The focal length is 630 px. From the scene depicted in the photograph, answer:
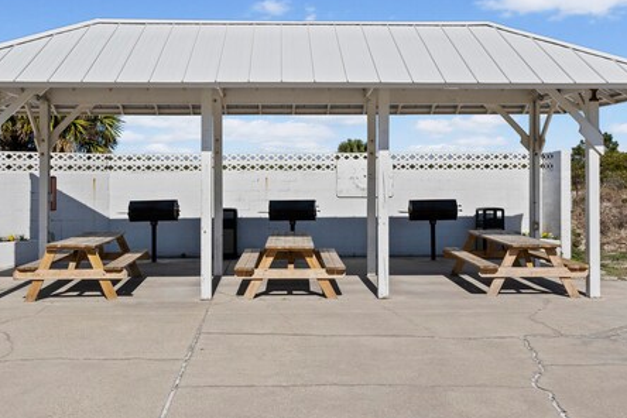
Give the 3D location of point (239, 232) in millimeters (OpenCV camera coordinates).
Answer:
(-1541, 481, 12960)

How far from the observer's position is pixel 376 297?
27.2 ft

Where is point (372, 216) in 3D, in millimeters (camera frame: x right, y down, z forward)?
(961, 126, 10376)

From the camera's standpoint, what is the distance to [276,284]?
30.8 feet

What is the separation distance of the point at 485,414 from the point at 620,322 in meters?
3.56

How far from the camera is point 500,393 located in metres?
4.50

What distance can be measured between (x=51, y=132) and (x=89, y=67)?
2.84 metres

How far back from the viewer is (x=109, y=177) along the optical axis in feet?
42.0

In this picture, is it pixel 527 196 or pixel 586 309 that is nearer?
pixel 586 309

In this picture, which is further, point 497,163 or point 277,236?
point 497,163

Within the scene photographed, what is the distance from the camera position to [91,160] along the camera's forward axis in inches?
500

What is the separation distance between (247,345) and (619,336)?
362 centimetres

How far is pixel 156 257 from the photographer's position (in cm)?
1227

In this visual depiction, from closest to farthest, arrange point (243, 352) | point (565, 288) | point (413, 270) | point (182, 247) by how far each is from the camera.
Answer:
1. point (243, 352)
2. point (565, 288)
3. point (413, 270)
4. point (182, 247)

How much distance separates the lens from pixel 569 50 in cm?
915

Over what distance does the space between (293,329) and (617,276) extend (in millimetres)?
6576

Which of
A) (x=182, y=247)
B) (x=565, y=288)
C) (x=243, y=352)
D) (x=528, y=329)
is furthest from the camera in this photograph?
(x=182, y=247)

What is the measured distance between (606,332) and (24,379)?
5410 mm

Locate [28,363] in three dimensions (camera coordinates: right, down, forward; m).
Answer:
(-2.35, 1.28, 5.13)

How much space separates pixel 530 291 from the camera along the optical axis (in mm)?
8769

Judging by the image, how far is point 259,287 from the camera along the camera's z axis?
856 centimetres

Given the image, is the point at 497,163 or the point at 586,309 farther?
the point at 497,163

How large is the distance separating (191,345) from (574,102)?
6.00m
